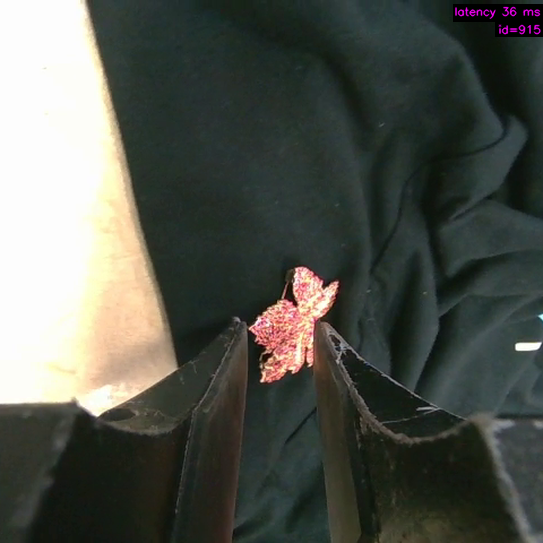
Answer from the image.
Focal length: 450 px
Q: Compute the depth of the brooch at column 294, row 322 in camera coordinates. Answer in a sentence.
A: The brooch at column 294, row 322 sits about 15.7 cm away.
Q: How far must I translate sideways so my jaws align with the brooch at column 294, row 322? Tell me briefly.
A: About 0.5 cm right.
